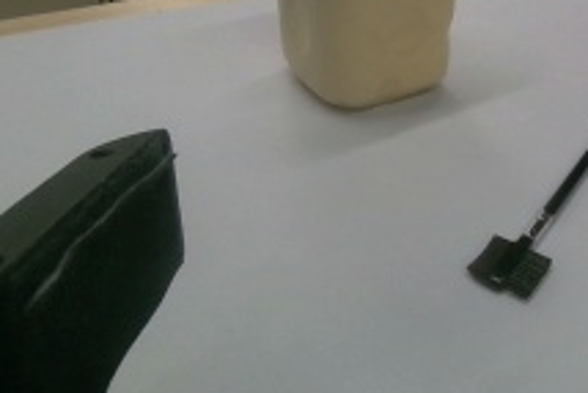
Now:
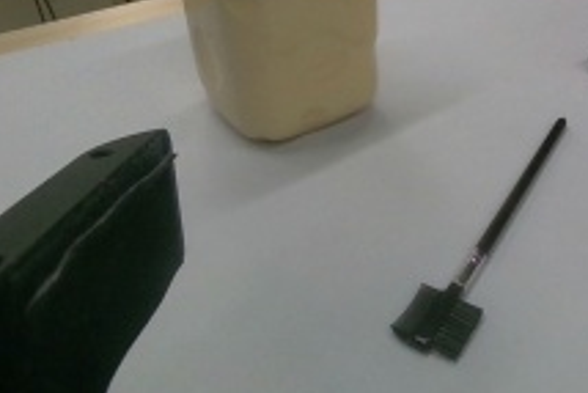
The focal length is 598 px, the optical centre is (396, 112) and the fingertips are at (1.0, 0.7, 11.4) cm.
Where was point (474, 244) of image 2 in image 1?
[541, 206]
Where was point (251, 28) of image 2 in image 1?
out of view
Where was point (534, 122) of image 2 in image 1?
out of view
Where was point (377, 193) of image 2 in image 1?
[449, 159]
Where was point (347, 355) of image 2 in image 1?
[426, 289]
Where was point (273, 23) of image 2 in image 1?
out of view
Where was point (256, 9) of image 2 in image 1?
out of view
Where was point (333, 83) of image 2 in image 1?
[412, 59]
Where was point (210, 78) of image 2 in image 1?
[294, 47]
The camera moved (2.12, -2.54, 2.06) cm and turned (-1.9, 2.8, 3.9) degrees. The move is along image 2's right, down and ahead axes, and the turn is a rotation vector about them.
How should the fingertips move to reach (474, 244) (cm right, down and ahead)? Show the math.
In image 1: (541, 206)
Lens distortion: small
Without the rotation = (541, 206) rotated by (1.9, -2.8, -3.9) degrees = (515, 176)
Shift in y = 176 - 244 = -68 px
Pixels from centre = 176 - 112 = 64 px
Depth = (focal length × move down - pixels from centre × move ahead) / shift = (598 × (-2.54) - 64 × 2.06) / (-68) = (-1518.92 - 131.84) / (-68) = -1650.76 / (-68) = 24.3 cm
Right of the camera = (x - centre x) × depth / focal length = (474 - 396) × 24.3 / 598 = 3.2 cm
Down from the camera = (y - centre y) × depth / focal length = (244 - 112) × 24.3 / 598 = 5.4 cm
From the fingertips = (right, down, depth) - fingertips = (3.2, 5.4, 24.3) - (1.0, 0.7, 11.4) = (2.2, 4.7, 12.9) cm
Is that point where the fingertips would close? no
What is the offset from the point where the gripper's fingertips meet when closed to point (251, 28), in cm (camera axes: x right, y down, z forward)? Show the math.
In image 1: out of view, so can't triangulate
Depth by eye ≈ 26.2 cm
Right of the camera = (x - centre x) × depth / focal length = (251 - 396) × 26.2 / 598 = -6.4 cm
Down from the camera = (y - centre y) × depth / focal length = (28 - 112) × 26.2 / 598 = -3.7 cm
From the fingertips = (right, down, depth) - fingertips = (-6.4, -3.7, 26.2) - (1.0, 0.7, 11.4) = (-7.4, -4.4, 14.8) cm
Is that point where the fingertips would close? no
